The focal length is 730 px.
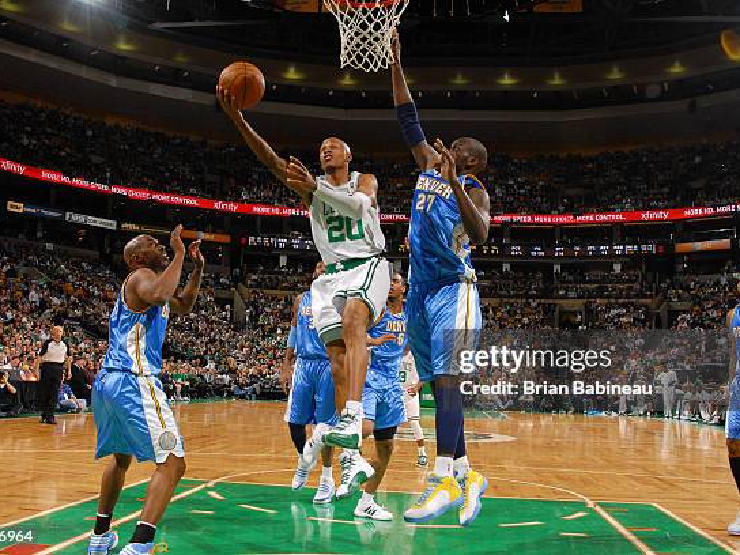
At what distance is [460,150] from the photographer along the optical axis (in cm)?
506

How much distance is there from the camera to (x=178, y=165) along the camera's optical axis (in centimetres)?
3714

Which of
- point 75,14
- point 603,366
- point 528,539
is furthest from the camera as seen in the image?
point 75,14

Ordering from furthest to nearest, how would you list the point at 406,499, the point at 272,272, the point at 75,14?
the point at 272,272 → the point at 75,14 → the point at 406,499

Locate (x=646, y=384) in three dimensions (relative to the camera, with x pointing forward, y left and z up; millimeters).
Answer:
(23235, -8795, -3392)

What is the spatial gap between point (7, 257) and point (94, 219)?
16.9 ft

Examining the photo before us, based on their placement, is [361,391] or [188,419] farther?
[188,419]

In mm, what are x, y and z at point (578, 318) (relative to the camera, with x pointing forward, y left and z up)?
(37238, -10635, -2113)

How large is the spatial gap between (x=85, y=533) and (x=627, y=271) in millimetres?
36860

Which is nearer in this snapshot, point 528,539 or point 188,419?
point 528,539

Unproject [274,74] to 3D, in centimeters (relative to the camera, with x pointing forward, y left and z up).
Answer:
(3755, 493, 1045)

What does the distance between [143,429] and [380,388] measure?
2.89 m

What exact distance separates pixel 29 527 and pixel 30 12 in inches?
1207

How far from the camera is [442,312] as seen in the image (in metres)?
4.81

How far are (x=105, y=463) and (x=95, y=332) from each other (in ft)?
63.9

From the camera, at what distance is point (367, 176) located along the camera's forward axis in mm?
5559

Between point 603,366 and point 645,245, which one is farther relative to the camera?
point 645,245

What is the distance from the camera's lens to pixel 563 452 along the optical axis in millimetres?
11904

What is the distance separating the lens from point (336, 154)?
18.0 feet

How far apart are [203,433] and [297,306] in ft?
20.5

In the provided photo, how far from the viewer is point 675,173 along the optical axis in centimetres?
3753

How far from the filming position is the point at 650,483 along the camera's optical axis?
336 inches

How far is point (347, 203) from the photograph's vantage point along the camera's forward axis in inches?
196
